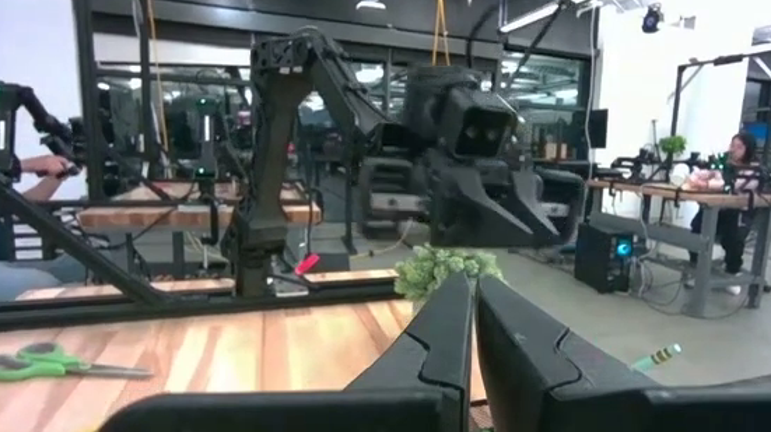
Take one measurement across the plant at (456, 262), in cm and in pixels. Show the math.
Real span ≈ 12.9 cm
Edges: (396, 279), (489, 254)
Span in pixels = √((489 − 396)² + (279 − 254)²) = 96 px
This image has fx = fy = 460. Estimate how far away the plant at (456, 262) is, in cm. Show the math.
Depth = focal length × real span ÷ span in pixels = 460 × 12.9 ÷ 96 = 61.8 cm
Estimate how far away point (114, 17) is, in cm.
365.8
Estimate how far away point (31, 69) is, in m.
3.404
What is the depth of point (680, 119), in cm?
470.0
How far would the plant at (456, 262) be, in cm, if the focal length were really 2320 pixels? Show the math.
Depth = focal length × real span ÷ span in pixels = 2320 × 12.9 ÷ 96 = 311.8 cm
